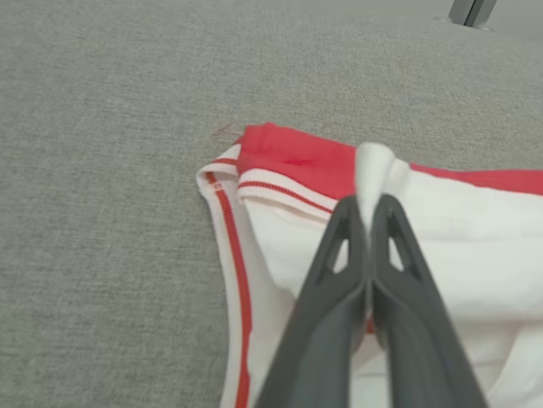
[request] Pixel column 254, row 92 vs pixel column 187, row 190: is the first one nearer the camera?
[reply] nope
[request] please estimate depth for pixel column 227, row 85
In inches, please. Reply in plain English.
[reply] Pixel column 227, row 85 has a depth from the camera of 10.2 inches.
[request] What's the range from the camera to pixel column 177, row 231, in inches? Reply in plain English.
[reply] Looking through the camera, pixel column 177, row 231 is about 7.7 inches away.
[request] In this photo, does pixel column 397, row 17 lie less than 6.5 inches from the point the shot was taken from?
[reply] nope
